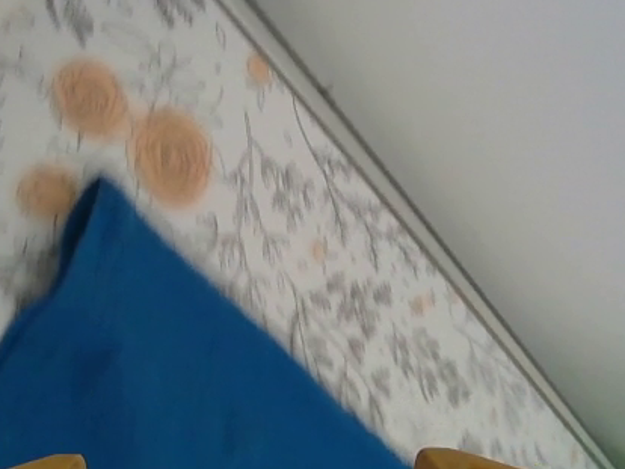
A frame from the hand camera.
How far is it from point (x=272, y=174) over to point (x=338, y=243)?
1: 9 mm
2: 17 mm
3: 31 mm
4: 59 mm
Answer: 4
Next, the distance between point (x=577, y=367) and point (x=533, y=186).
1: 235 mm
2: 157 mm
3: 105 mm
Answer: 1
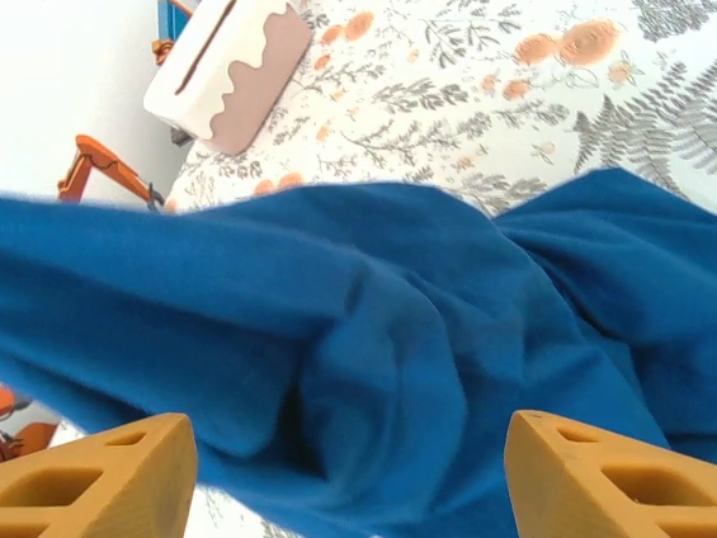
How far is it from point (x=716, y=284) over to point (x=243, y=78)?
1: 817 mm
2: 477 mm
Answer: 2
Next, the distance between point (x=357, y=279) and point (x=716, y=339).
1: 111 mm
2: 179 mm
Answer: 2
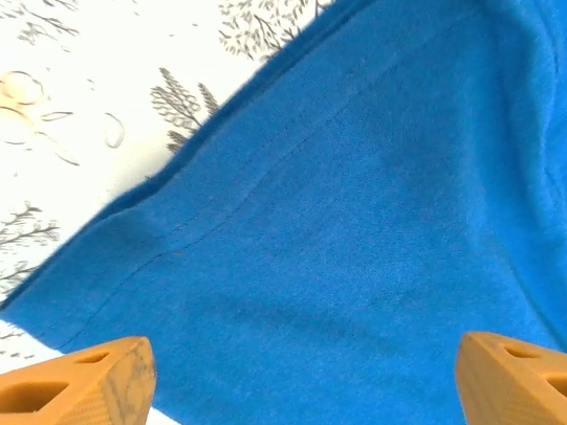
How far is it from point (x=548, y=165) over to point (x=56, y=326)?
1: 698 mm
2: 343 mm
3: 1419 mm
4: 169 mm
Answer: 4
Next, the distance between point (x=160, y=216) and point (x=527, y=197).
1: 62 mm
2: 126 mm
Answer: 2
